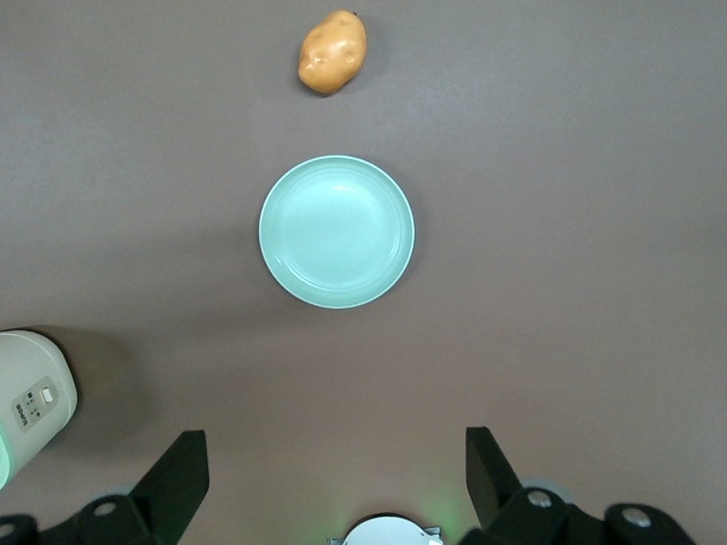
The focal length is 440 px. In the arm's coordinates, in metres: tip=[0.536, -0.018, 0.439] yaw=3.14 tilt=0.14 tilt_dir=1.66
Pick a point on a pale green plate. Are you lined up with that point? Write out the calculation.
Pale green plate: pixel (336, 220)
Going straight down, the gripper lands at: (357, 226)
Gap right in the image ≈ -0.027 m
Gap up in the image ≈ 0.009 m
Image right, in the arm's axes = (cos(yaw), sin(yaw)) = (cos(3.14), sin(3.14)) = (-1.000, 0.002)
Image up, in the arm's axes = (-sin(yaw), cos(yaw)) = (-0.002, -1.000)
Move = gap right × image right + gap up × image up = -0.027 × (-1.000, 0.002) + 0.009 × (-0.002, -1.000) = (0.027, -0.009) m
Goal = tip + move = (0.536, -0.018) + (0.027, -0.009) = (0.563, -0.027) m
Length of the move = √(0.027² + (-0.009)²) = 0.028 m
Lined up (within 0.02 m)? 0.028 ≥ 0.02, so no
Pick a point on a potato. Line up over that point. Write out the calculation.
Potato: pixel (334, 48)
Going straight down, the gripper lands at: (357, 226)
Gap right in the image ≈ -0.018 m
Gap up in the image ≈ 0.206 m
Image right, in the arm's axes = (cos(yaw), sin(yaw)) = (cos(3.14), sin(3.14)) = (-1.000, 0.002)
Image up, in the arm's axes = (-sin(yaw), cos(yaw)) = (-0.002, -1.000)
Move = gap right × image right + gap up × image up = -0.018 × (-1.000, 0.002) + 0.206 × (-0.002, -1.000) = (0.018, -0.206) m
Goal = tip + move = (0.536, -0.018) + (0.018, -0.206) = (0.554, -0.224) m
Length of the move = √(0.018² + (-0.206)²) = 0.207 m
Lined up before moving (within 0.02 m)? 0.207 ≥ 0.02, so no
